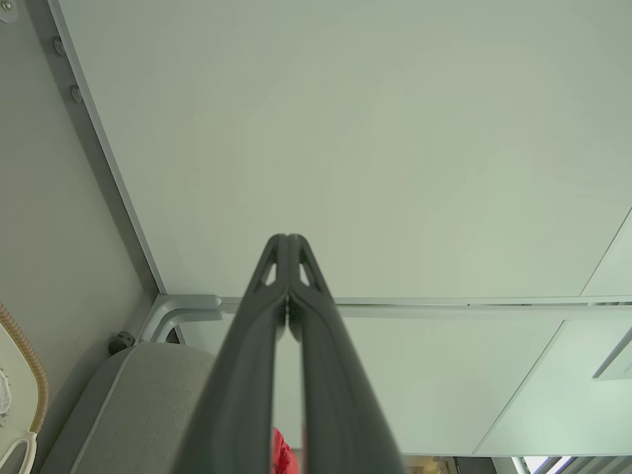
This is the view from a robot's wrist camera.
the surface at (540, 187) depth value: 28 inches
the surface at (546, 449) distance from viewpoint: 57 inches
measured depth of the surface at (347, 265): 34 inches
